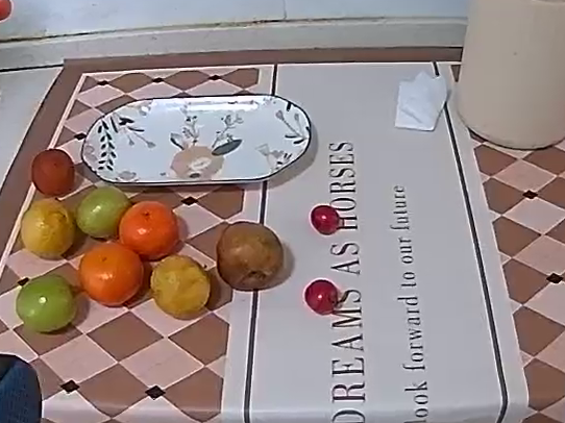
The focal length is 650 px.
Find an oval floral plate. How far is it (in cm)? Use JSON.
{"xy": [245, 138], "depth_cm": 78.0}
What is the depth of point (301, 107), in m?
0.785
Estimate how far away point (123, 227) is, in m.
0.638
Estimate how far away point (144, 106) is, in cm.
81.2
